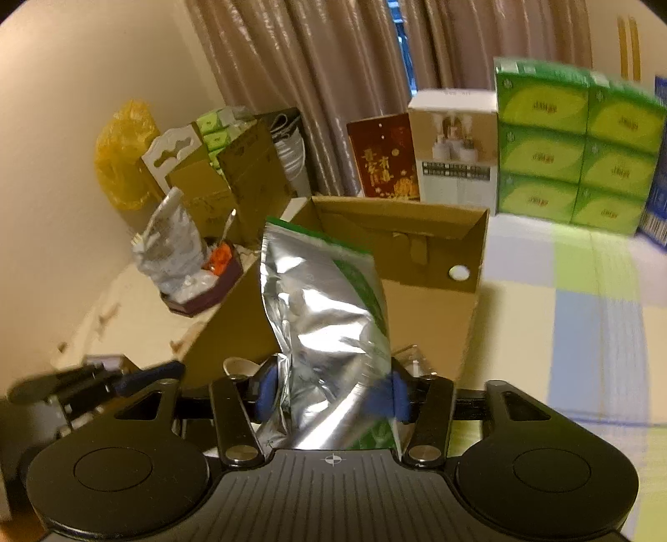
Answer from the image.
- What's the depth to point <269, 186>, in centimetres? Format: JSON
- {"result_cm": 118.6}
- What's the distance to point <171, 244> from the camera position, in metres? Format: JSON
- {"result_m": 0.937}
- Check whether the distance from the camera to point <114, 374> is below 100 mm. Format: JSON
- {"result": false}
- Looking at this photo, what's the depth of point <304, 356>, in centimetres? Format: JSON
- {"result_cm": 11.7}
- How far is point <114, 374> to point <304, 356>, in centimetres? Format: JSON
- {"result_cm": 14.7}
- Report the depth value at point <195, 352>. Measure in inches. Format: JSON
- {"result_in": 10.0}
